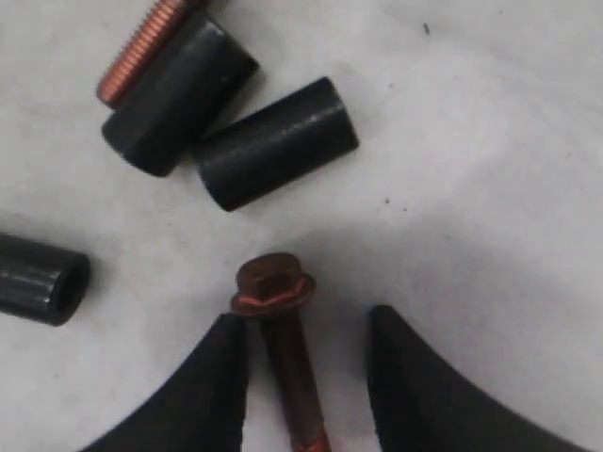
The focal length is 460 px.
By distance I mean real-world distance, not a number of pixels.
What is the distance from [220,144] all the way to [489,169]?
63 mm

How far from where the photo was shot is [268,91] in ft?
0.355

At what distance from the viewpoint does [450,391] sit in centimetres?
8.0

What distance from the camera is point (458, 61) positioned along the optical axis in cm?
10.5

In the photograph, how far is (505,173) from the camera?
0.110 m

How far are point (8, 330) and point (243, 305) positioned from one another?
0.066 metres

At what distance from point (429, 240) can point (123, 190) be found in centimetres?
7.6

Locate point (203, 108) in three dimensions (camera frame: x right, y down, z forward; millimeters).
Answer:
(-22, -20, 97)

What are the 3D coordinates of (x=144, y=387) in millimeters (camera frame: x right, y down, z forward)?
(-43, 48, 123)

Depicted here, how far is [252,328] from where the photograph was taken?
118mm

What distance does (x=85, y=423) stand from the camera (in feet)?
0.412

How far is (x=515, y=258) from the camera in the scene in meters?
0.113

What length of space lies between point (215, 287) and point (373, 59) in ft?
0.222

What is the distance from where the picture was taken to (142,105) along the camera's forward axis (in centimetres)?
9.6

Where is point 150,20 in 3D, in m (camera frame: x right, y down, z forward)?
(-0.033, -0.040, 0.099)

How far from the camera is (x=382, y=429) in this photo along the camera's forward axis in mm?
109

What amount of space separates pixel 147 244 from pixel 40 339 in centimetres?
3.9

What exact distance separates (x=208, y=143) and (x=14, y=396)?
0.090 meters
